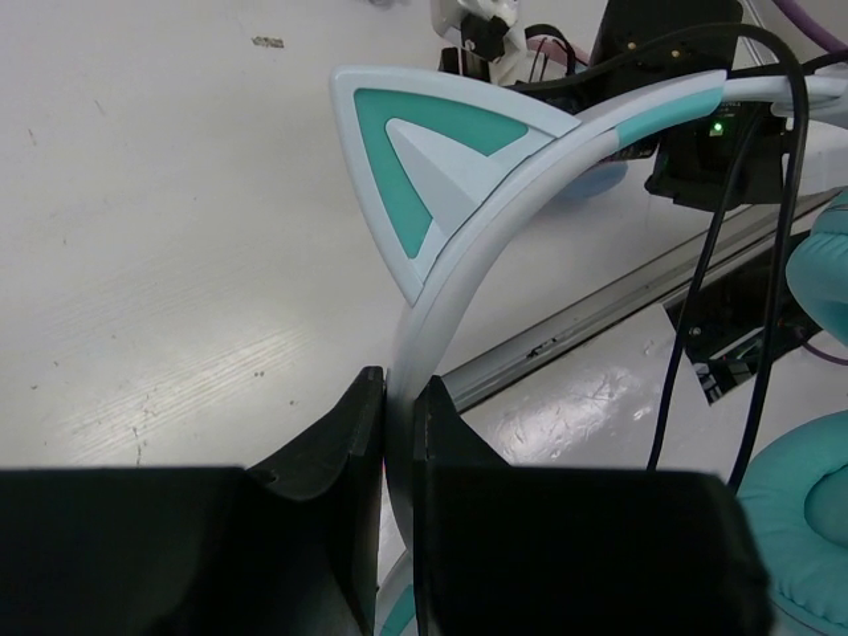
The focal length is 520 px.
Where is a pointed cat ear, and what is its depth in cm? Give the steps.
Location: (431, 139)
Edges: (338, 70), (483, 202)
Apparent size = sqrt((483 - 338)**2 + (202 - 70)**2) = 196 px
Actual size ~ 3.9 cm
Distance = focal length * actual size / apparent size = 520 * 3.9 / 196 = 10.3 cm
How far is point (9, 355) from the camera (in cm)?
44.6
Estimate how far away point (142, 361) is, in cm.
46.7
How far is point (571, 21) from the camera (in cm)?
60.6
